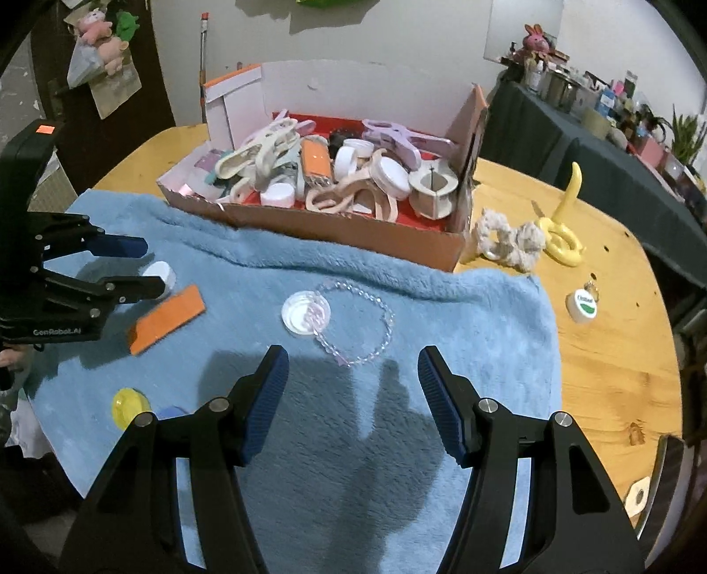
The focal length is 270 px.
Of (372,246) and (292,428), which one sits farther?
(372,246)

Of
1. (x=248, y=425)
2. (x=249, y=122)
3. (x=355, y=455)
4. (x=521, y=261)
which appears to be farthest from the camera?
(x=249, y=122)

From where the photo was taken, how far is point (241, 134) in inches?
11.49

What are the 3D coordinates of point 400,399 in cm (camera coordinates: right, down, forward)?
(2.8, 6.7, 14.4)

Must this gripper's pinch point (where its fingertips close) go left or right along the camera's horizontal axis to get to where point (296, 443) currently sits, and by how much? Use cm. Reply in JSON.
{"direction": "left", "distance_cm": 3.1}

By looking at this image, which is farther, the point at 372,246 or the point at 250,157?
the point at 250,157

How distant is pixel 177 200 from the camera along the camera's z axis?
205 millimetres

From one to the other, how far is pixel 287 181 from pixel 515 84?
0.954 meters

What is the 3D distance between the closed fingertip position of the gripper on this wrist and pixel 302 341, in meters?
0.048

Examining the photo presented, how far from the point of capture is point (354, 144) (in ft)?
0.825

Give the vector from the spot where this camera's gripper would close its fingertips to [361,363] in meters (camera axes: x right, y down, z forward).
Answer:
(0.005, 0.012, 0.028)

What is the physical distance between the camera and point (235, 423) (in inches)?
2.58

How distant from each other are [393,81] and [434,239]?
0.224 metres

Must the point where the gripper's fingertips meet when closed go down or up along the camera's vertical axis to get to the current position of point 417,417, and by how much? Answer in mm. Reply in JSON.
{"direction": "down", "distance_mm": 40}

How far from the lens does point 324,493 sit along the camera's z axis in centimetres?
11.2

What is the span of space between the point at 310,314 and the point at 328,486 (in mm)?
102

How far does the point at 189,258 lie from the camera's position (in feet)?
0.663

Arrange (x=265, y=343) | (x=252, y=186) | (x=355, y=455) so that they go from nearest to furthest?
1. (x=355, y=455)
2. (x=265, y=343)
3. (x=252, y=186)

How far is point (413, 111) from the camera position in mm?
268

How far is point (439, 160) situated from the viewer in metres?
0.230

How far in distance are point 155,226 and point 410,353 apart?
0.269 meters

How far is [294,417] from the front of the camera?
13.7cm

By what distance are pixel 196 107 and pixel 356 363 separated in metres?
1.751

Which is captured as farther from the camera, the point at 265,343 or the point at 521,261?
the point at 521,261

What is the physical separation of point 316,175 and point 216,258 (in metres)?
0.105

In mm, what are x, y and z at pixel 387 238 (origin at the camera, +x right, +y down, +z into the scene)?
(22, -26, 164)

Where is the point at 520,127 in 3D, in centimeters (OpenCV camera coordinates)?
(50.5, -46.1, 60.4)
